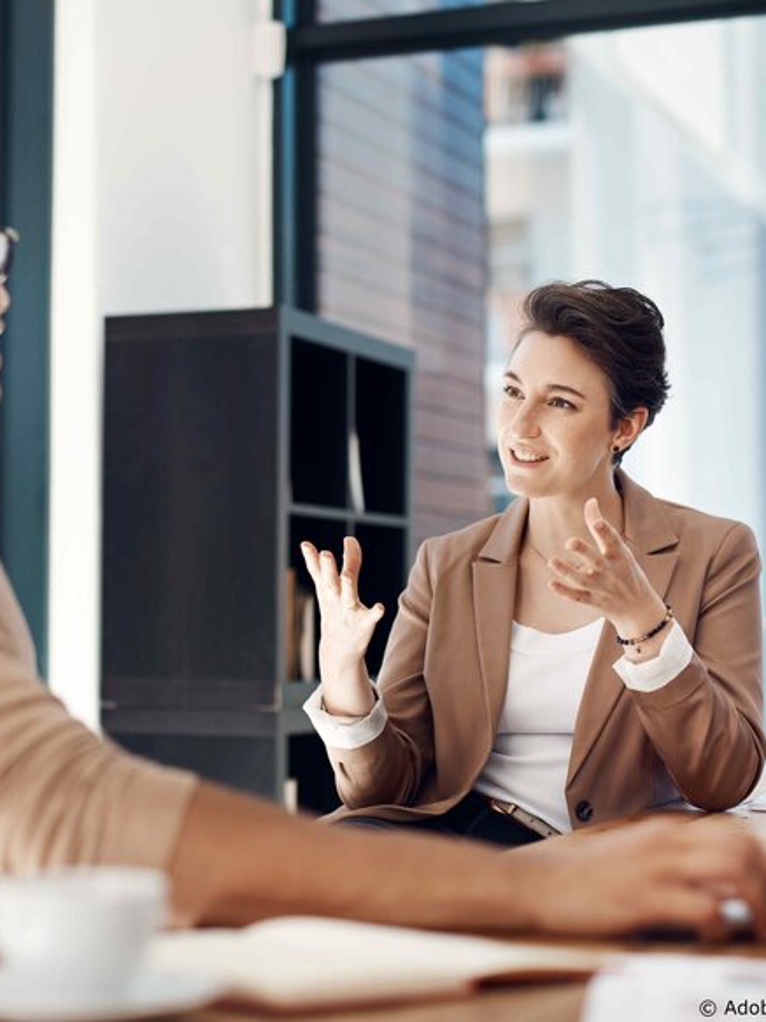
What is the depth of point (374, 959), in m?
1.030
